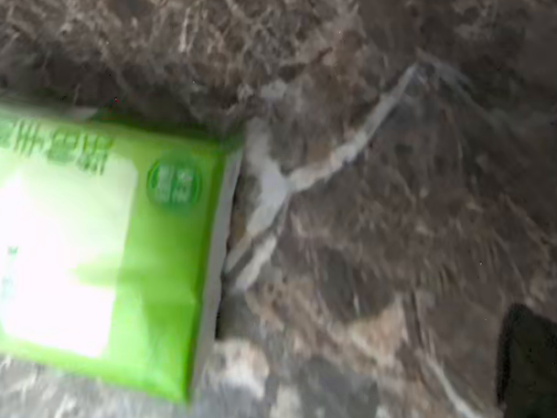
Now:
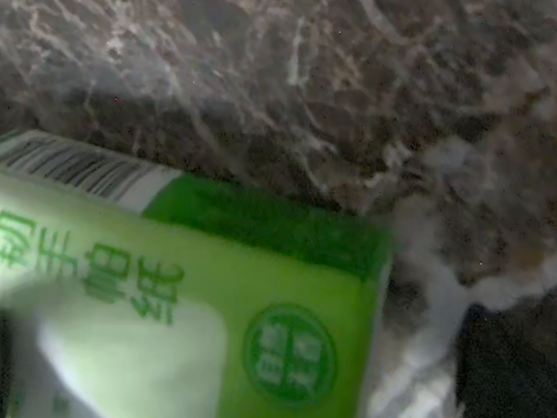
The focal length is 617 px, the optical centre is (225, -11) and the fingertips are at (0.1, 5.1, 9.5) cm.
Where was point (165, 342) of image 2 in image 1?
[97, 186]
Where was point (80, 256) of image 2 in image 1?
[47, 137]
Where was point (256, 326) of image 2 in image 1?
[155, 168]
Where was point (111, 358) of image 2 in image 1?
[61, 201]
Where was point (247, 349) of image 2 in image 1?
[149, 182]
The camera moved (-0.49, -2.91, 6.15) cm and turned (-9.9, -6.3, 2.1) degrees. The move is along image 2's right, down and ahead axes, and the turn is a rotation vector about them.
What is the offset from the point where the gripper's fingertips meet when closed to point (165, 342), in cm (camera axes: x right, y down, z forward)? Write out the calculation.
In image 1: (97, 186)
Lens distortion: small
Without the rotation = (97, 186) rotated by (9.9, 6.3, -2.1) degrees = (175, 74)
Disparity in y = 74 - 342 = -268 px
Pixels from centre = 74 - (-11) = 85 px
Depth = (focal length × move down - pixels from centre × move ahead) / disparity = (617 × (-2.91) - 85 × 6.15) / (-268) = (-1795.47 - 522.75) / (-268) = -2318.22 / (-268) = 8.7 cm
Right of the camera ≈ -0.8 cm
Down from the camera ≈ 4.6 cm
Offset = (right, down, depth) - fingertips = (-0.8, 4.6, 8.7) - (0.1, 5.1, 9.5) = (-0.9, -0.5, -0.8) cm
Between the fingers? yes
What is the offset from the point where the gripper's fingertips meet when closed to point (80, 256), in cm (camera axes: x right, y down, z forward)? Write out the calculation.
In image 1: (47, 137)
Lens distortion: small
Without the rotation = (47, 137) rotated by (9.9, 6.3, -2.1) degrees = (126, 30)
Disparity in y = 30 - 256 = -226 px
Pixels from centre = 30 - (-11) = 41 px
Depth = (focal length × move down - pixels from centre × move ahead) / disparity = (617 × (-2.91) - 41 × 6.15) / (-226) = (-1795.47 - 252.15) / (-226) = -2047.62 / (-226) = 9.1 cm
Right of the camera ≈ -2.1 cm
Down from the camera ≈ 3.7 cm
Offset = (right, down, depth) - fingertips = (-2.1, 3.7, 9.1) - (0.1, 5.1, 9.5) = (-2.2, -1.4, -0.4) cm
Between the fingers? maybe
